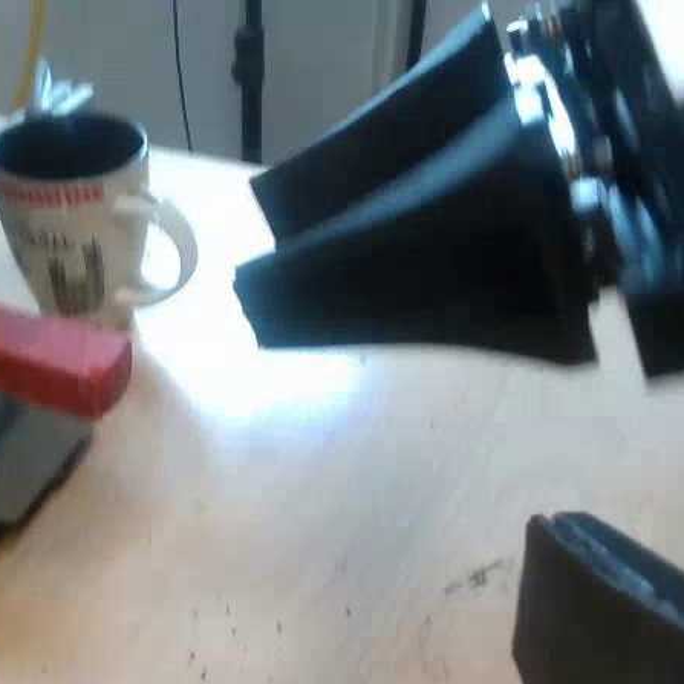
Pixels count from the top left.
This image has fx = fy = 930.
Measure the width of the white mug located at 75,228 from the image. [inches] 3.0in.
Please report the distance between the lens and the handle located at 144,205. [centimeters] 45.5cm.
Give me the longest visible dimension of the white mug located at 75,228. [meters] 0.110m.
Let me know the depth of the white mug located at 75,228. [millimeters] 456mm.
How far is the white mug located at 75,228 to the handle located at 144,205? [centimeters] 3.6cm.
